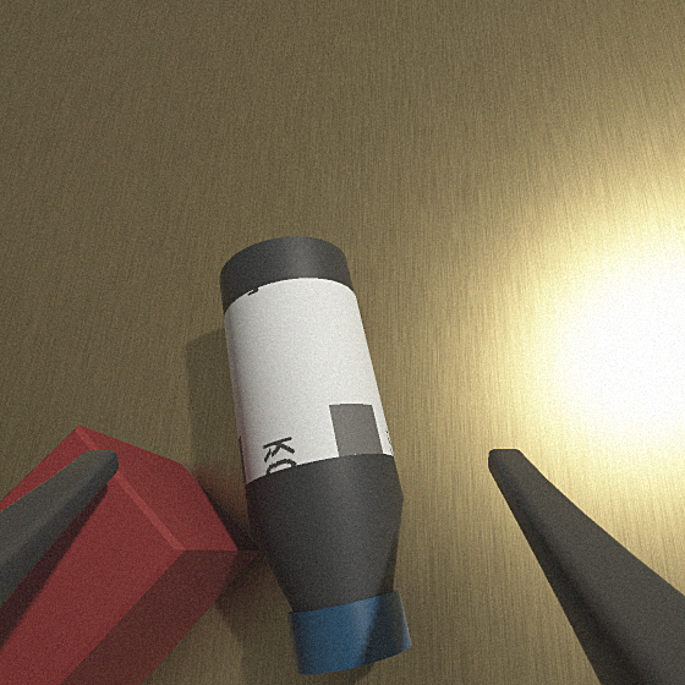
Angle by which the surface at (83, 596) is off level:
0 deg
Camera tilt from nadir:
23 deg
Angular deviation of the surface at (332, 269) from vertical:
39 deg
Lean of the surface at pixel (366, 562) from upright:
50 deg
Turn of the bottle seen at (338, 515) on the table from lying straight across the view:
79 deg
